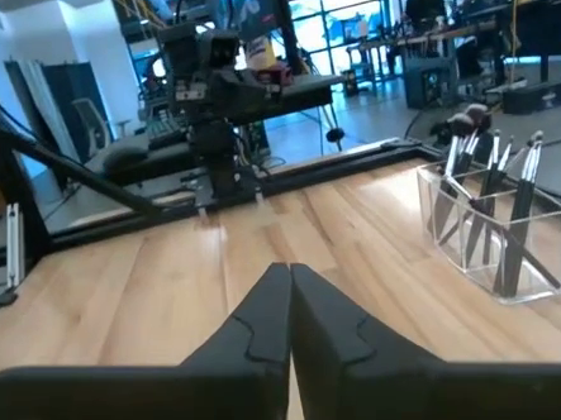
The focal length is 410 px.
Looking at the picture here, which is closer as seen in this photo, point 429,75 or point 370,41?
point 429,75

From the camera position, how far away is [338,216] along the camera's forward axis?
2.016ft

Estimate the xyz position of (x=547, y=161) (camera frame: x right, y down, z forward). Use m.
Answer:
(1.706, -0.313, 2.747)

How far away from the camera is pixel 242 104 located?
55.2 cm

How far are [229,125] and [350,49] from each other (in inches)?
172.01

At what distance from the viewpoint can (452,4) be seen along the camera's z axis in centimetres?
425.4

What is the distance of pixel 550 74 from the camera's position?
14.831 ft

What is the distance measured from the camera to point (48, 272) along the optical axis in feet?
2.125

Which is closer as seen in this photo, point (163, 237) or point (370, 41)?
point (163, 237)

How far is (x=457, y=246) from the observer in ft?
1.428

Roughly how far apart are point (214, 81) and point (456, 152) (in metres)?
0.316

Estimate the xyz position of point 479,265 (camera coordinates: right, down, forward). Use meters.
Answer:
(0.186, 0.052, 0.400)

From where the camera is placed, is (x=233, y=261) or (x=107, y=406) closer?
(x=107, y=406)

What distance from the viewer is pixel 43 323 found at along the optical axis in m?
0.499

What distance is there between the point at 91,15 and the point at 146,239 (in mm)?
4677

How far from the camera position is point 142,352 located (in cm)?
40.6

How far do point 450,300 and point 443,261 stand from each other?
7.1cm
